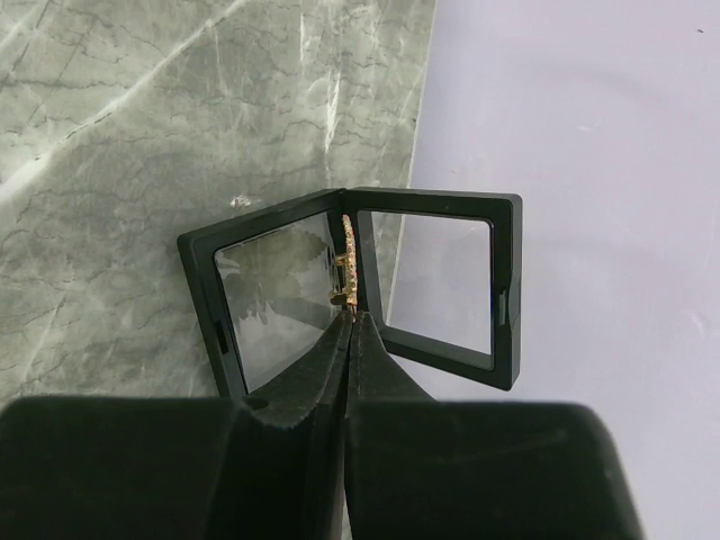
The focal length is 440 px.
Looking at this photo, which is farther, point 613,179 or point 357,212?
point 613,179

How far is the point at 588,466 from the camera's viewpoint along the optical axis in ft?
0.100

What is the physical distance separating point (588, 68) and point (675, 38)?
0.117 ft

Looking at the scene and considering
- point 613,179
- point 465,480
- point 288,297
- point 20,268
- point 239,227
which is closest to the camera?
point 465,480

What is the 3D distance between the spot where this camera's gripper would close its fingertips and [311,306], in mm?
43

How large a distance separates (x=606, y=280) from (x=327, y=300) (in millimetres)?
132

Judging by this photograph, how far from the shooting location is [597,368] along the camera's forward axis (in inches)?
8.28

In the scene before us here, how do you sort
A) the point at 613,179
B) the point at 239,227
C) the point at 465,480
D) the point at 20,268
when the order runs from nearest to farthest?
the point at 465,480
the point at 20,268
the point at 239,227
the point at 613,179

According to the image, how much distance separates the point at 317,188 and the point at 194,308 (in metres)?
0.068

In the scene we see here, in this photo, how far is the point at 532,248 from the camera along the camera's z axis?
0.231 m

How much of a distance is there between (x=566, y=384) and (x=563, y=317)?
0.033m

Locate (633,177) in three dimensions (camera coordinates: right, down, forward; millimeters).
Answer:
(123, -42, 204)

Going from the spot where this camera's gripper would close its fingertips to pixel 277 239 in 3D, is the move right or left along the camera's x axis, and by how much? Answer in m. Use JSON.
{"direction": "left", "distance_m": 0.029}

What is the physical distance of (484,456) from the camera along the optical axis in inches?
1.22

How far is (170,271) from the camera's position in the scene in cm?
13.8

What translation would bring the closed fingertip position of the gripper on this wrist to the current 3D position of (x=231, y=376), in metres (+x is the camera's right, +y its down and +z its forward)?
(-0.042, 0.019, 0.004)

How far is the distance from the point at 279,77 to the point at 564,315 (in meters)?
0.171

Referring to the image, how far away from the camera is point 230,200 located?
0.151 meters

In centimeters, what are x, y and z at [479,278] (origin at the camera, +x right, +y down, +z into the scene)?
(6.3, 0.6, 24.9)

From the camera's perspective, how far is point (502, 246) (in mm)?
137

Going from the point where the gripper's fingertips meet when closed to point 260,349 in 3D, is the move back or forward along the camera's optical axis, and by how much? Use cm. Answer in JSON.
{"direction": "forward", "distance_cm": 1.9}

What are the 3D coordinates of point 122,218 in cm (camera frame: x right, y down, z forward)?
(-7.0, -1.4, 12.5)

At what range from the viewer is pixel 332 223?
0.185m

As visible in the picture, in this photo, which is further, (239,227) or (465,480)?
(239,227)

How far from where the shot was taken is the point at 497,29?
247 millimetres

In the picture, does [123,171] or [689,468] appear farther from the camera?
[689,468]

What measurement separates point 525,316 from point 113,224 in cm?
19.3
